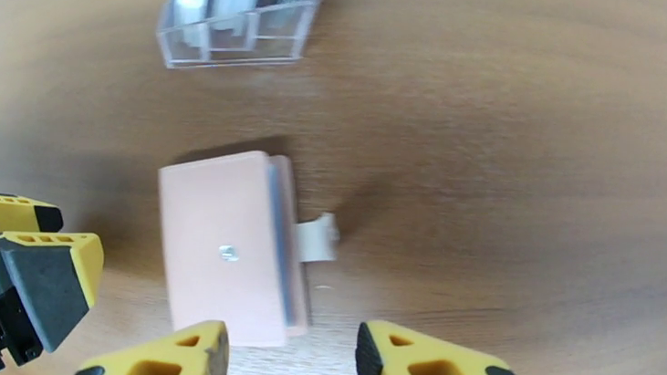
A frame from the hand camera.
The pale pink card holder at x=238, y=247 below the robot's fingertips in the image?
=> no
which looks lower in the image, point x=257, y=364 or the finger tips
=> point x=257, y=364
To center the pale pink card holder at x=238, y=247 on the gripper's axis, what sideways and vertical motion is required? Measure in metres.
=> 0.039 metres to the left, then 0.062 metres down
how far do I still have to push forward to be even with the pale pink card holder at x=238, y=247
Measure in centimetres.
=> 9.3 centimetres
